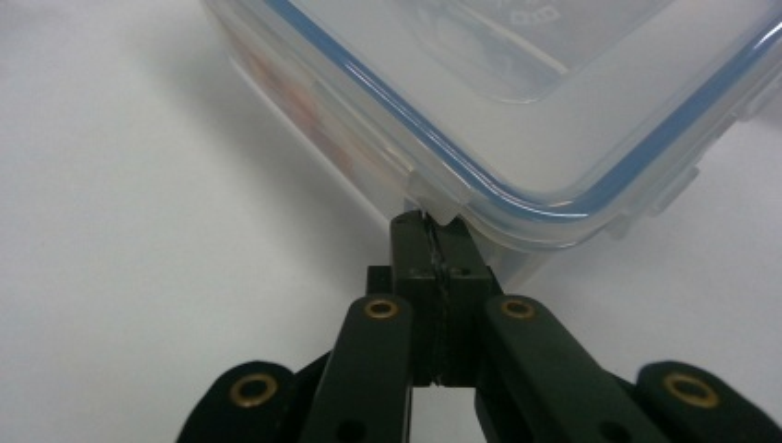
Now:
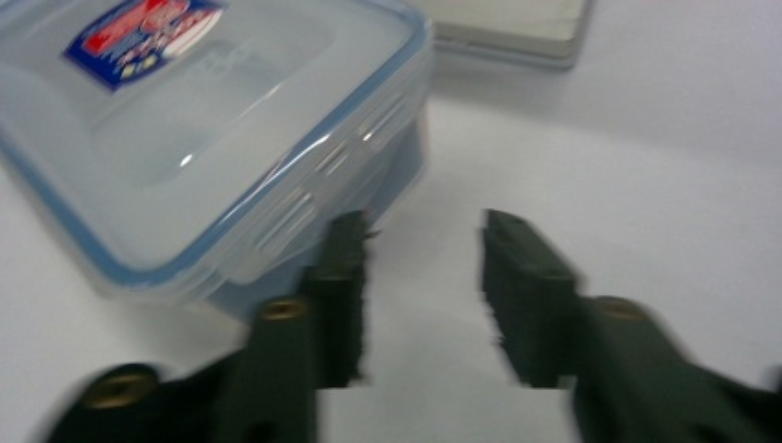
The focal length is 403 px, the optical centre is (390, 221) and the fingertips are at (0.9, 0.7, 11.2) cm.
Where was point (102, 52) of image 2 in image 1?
out of view
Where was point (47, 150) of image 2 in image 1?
[353, 32]
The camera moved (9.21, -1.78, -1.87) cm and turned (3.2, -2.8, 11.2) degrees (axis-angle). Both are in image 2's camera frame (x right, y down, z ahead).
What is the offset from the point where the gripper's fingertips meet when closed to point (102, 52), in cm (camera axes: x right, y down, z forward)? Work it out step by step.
In image 1: out of view, so can't triangulate
Estimated depth ≈ 14.2 cm
Right of the camera ≈ -10.3 cm
Down from the camera ≈ -6.0 cm
Offset = (right, down, depth) - fingertips = (-10.3, -6.0, 14.2) - (0.9, 0.7, 11.2) = (-11.2, -6.7, 3.0) cm
Between the fingers? no
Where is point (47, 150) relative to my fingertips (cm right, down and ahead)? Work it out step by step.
In image 1: (353, 32)
Lens distortion: small
With the camera's turn undone = (353, 32) rotated by (-3.2, 2.8, -11.2) degrees = (341, 68)
Disparity in x = 341 - 47 = 294 px
Pixels from centre = 341 - 390 = -49 px
Depth = (focal length × move right - pixels from centre × move ahead) / disparity = (403 × 9.21 - (-49) × (-1.87)) / 294 = (3711.63 - 91.63) / 294 = 3620 / 294 = 12.3 cm
Right of the camera = (x - centre x) × depth / focal length = (47 - 390) × 12.3 / 403 = -10.5 cm
Down from the camera = (y - centre y) × depth / focal length = (150 - 221) × 12.3 / 403 = -2.2 cm
Offset = (right, down, depth) - fingertips = (-10.5, -2.2, 12.3) - (0.9, 0.7, 11.2) = (-11.4, -2.9, 1.1) cm
Between the fingers? no
